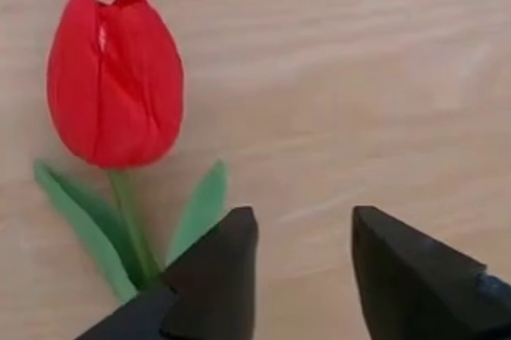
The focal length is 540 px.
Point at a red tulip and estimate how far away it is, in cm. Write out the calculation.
Pixel: (115, 67)
Edges: (114, 2), (114, 168)
Size in pixels = 168 − 2 = 166 px
Actual size ≈ 4.2 cm
Depth = focal length × actual size / size in pixels = 540 × 4.2 / 166 = 13.7 cm
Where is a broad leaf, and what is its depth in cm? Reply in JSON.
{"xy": [209, 196], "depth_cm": 16.3}
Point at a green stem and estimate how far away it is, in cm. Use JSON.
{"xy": [136, 226], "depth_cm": 16.4}
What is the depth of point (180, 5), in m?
0.164
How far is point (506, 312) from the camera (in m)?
0.062
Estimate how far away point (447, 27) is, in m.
0.191
